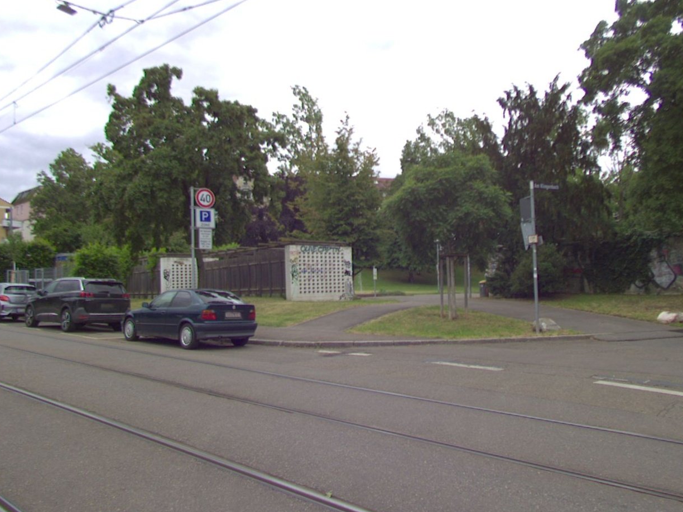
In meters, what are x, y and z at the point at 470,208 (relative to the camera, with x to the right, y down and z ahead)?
(3.51, -1.24, 14.98)

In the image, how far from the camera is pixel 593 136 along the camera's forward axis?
20.2 meters

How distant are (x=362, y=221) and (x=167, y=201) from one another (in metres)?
19.2

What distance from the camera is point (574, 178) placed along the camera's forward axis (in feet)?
82.9

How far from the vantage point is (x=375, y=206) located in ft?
120

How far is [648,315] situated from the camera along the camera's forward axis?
55.9 feet

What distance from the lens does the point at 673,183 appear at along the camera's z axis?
18.2 metres

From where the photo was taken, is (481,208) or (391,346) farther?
(481,208)

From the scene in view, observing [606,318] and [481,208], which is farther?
[606,318]

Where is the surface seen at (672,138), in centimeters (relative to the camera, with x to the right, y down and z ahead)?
(1075, -373, 1777)

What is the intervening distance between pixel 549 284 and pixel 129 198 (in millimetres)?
15840

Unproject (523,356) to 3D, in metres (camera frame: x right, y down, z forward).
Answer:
(3.68, 1.97, 11.10)

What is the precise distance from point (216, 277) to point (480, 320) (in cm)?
1775

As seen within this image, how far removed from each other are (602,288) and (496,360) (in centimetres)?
1546

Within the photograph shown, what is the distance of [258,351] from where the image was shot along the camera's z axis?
45.9 ft

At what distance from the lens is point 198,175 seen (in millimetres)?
22753

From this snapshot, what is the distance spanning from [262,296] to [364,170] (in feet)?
41.7

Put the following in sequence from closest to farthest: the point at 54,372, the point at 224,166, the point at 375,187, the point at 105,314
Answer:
the point at 54,372 < the point at 105,314 < the point at 224,166 < the point at 375,187

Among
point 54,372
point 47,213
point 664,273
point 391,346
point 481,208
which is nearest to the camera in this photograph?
point 54,372

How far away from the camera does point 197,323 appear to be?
12640 millimetres

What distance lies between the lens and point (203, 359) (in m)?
12.4

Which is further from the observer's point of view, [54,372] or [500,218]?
[500,218]

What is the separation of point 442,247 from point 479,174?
228 centimetres
